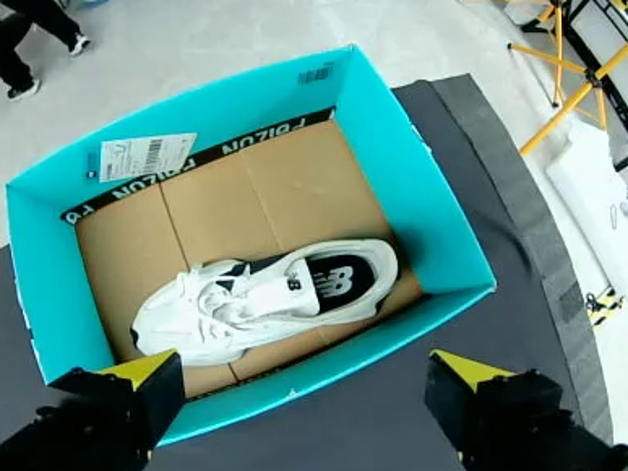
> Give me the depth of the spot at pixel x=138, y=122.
About 28.5 cm
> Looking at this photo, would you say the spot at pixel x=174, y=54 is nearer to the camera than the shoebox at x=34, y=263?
No
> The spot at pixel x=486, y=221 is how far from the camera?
About 46.0 cm
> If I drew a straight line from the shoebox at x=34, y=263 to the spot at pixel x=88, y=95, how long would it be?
About 147.9 cm
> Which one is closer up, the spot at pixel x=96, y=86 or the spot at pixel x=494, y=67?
The spot at pixel x=96, y=86
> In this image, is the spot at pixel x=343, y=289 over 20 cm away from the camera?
Yes
